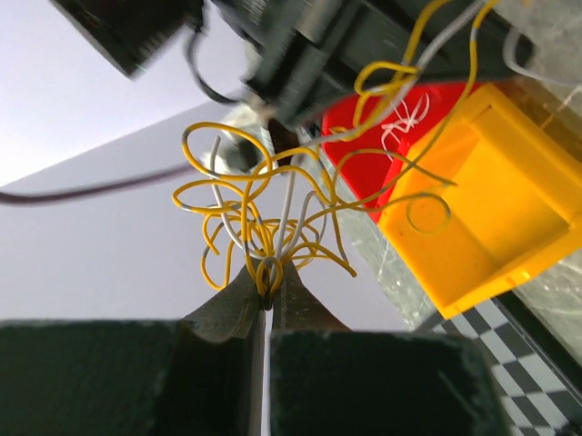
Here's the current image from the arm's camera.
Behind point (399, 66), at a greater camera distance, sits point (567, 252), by 4.3 centimetres.
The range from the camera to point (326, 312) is 8.7 centimetres.
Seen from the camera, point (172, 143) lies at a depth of 87.8 centimetres.
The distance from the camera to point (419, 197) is 35.7 centimetres.
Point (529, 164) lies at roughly 23.1 centimetres from the camera.
